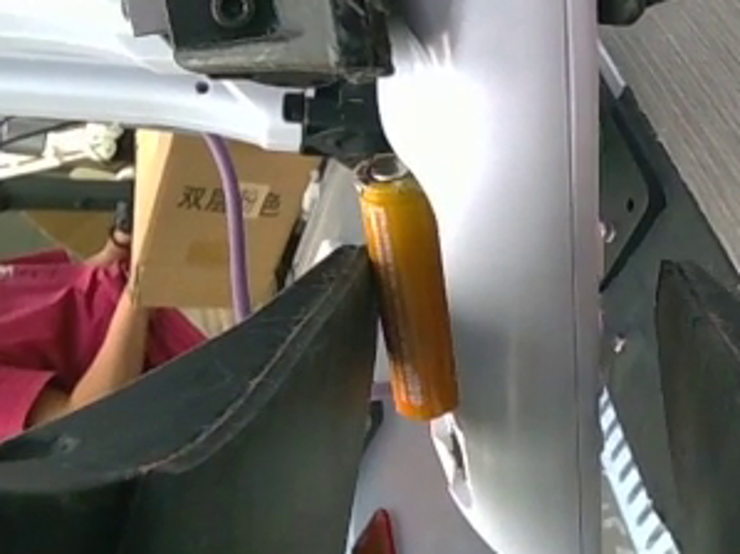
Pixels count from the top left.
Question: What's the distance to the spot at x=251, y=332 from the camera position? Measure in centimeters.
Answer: 10.9

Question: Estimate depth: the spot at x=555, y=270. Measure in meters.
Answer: 0.114

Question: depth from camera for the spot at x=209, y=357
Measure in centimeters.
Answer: 10.3

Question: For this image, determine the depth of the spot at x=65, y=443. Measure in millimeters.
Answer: 79

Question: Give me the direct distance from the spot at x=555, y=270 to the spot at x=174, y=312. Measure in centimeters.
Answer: 182.5

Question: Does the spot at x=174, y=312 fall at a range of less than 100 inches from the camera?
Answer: Yes

